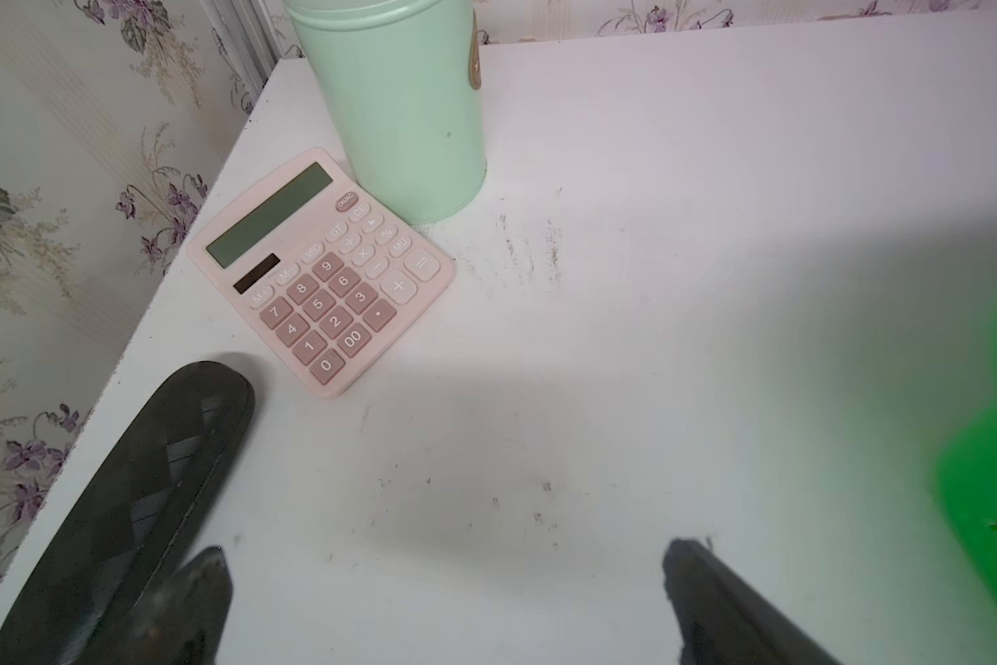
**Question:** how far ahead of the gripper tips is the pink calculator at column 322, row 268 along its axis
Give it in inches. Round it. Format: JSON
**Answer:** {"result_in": 8}

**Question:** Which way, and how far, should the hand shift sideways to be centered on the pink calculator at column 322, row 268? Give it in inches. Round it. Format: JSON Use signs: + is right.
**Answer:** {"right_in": -3}

